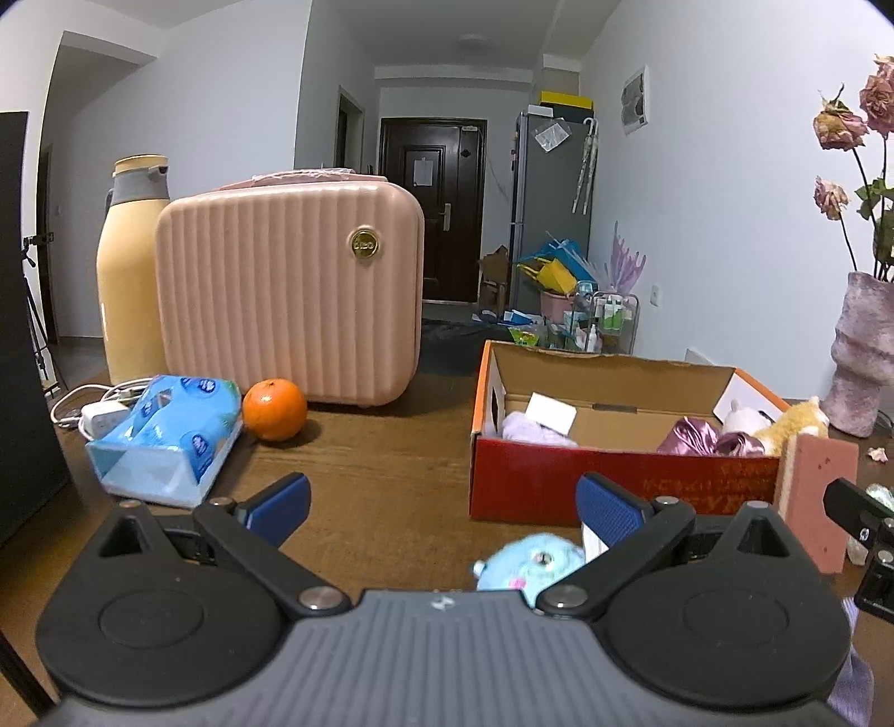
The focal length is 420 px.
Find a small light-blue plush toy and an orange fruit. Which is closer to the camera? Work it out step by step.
Small light-blue plush toy: pixel (528, 562), depth ≈ 20.3 cm
Orange fruit: pixel (275, 409), depth ≈ 35.7 cm
Comparison: 20.3 < 35.7
Answer: small light-blue plush toy
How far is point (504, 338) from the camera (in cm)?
119.2
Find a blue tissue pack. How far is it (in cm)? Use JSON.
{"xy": [168, 437], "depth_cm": 25.8}
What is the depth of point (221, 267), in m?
0.38
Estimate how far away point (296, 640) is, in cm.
4.8
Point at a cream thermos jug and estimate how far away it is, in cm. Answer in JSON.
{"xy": [126, 269], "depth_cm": 39.7}
